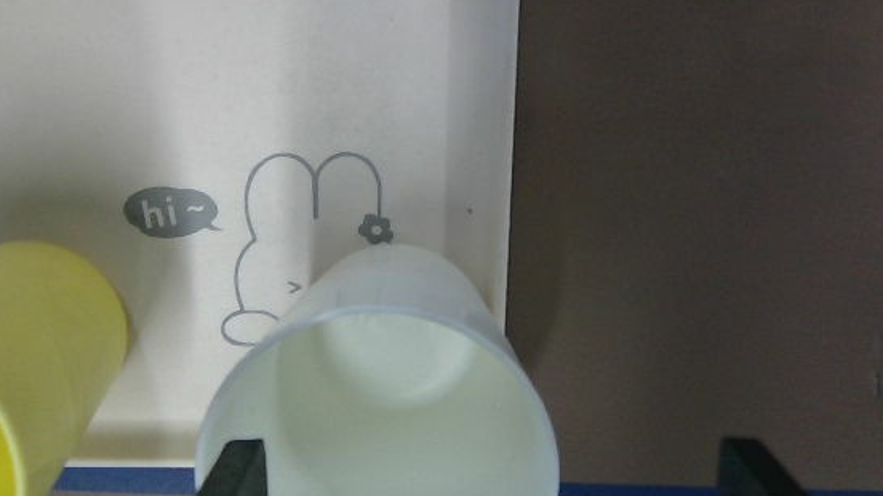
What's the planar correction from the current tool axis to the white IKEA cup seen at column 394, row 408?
1.1 in left, 1.0 in down.

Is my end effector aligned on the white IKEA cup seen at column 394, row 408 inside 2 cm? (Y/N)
N.

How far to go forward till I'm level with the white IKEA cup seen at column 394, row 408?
Approx. 3.2 in.

